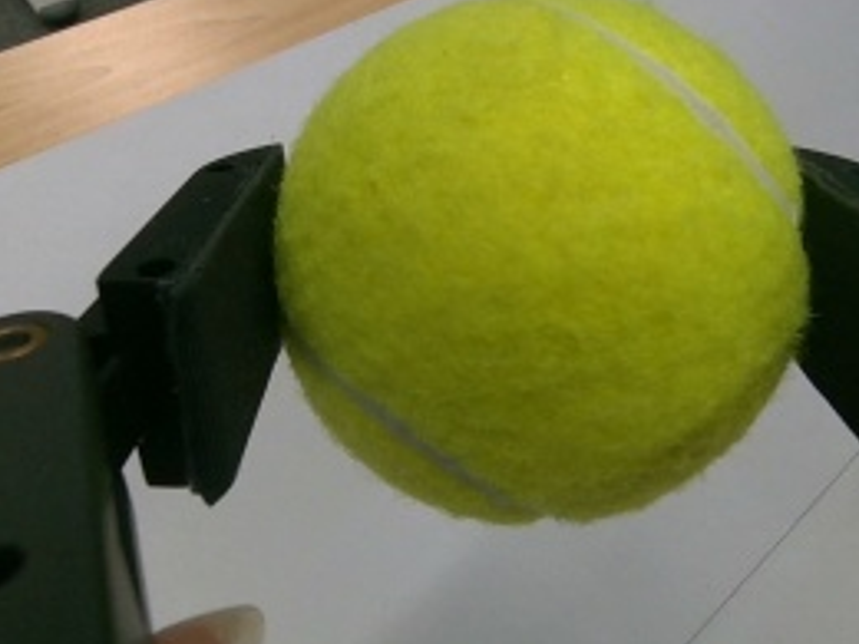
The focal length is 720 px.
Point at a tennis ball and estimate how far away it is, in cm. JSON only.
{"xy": [543, 265], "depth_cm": 7.6}
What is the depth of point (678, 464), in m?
0.086
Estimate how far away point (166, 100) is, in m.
0.331
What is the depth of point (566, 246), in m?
0.076
